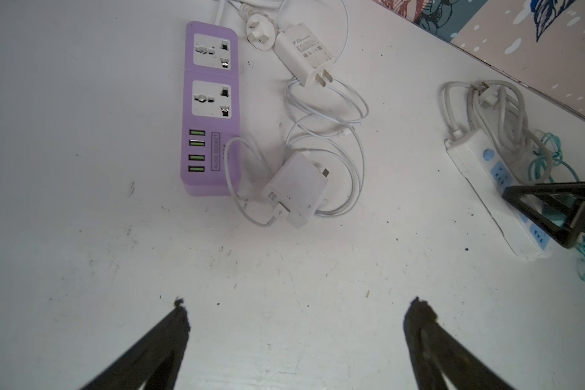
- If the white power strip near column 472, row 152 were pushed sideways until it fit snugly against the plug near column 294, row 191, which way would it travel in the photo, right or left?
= left
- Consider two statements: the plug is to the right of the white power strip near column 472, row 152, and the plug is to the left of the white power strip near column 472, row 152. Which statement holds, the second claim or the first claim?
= the second claim
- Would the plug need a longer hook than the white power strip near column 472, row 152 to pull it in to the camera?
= no
